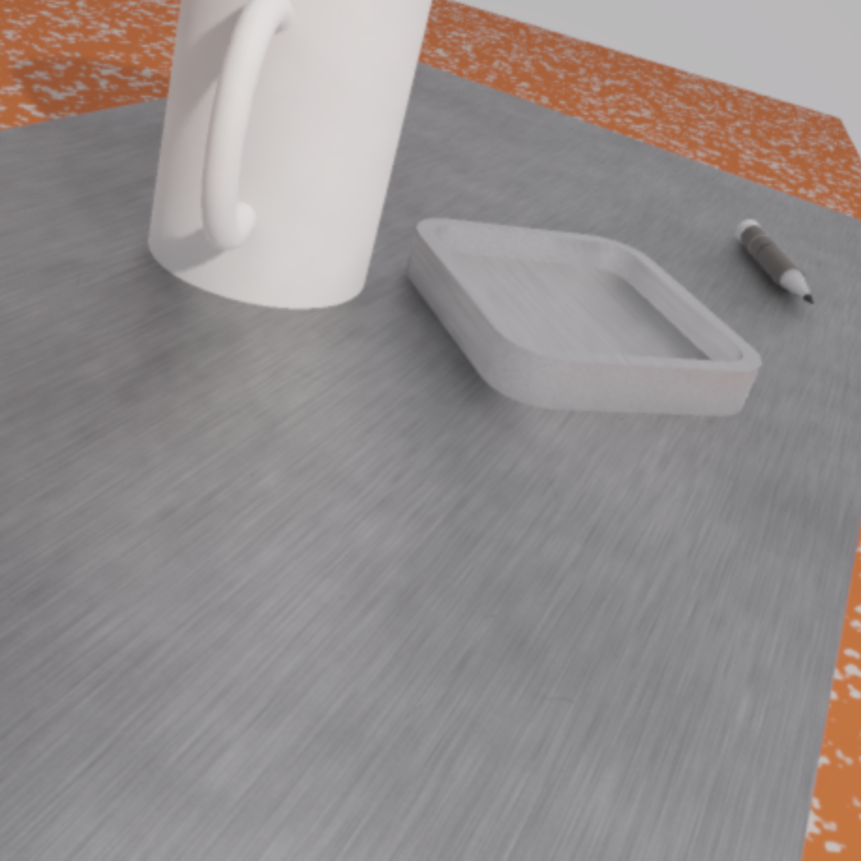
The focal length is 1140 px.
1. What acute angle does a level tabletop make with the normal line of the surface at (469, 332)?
0 degrees
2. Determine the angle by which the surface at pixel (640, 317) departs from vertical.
90 degrees
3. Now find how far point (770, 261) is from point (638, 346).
0.16 m
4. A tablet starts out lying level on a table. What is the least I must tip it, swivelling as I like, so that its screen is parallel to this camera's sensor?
61 degrees
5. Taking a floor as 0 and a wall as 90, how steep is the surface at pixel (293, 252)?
90 degrees
